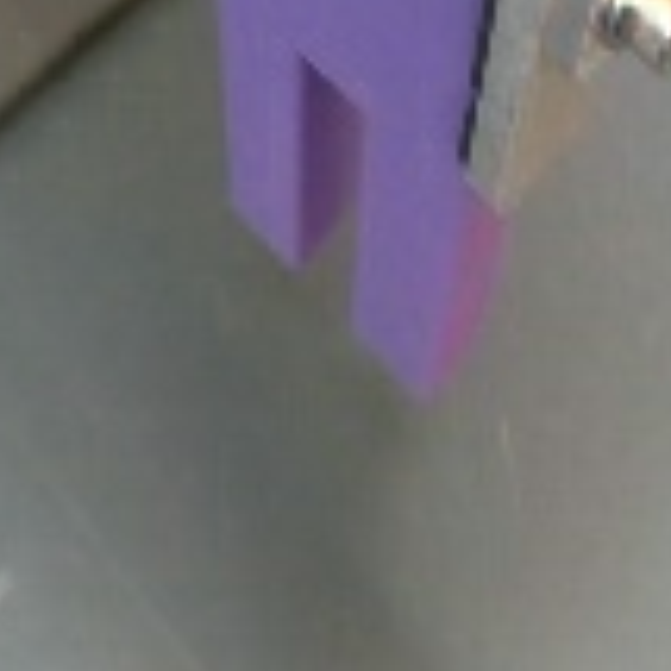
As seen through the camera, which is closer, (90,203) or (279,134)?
(279,134)

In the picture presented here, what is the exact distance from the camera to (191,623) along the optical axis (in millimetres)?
210

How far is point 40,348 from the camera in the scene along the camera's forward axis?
8.98 inches

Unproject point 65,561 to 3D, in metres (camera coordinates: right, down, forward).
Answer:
(-0.057, 0.036, 0.212)

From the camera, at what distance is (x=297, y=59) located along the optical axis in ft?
0.565

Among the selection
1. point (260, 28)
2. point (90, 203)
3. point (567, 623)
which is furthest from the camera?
point (90, 203)

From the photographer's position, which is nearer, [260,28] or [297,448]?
[260,28]

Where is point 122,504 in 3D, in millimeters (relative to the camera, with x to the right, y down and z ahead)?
(-47, 27, 217)

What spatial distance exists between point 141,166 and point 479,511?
10.5 centimetres

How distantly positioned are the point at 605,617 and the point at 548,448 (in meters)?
0.030

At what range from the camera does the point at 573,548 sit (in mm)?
224

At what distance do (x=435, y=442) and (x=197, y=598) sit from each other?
60 mm

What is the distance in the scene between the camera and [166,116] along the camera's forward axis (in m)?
0.254

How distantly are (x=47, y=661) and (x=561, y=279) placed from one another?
5.41 inches

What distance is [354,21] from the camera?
0.156 metres

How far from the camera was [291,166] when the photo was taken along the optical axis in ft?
0.613

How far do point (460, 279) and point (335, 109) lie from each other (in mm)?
34

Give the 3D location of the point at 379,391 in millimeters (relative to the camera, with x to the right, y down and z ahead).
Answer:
(10, 9, 233)

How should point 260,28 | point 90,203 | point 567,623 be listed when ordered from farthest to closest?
point 90,203
point 567,623
point 260,28

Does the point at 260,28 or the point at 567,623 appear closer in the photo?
the point at 260,28

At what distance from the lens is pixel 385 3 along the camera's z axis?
0.148m

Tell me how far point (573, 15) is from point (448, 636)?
0.397ft

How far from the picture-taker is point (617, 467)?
0.761ft
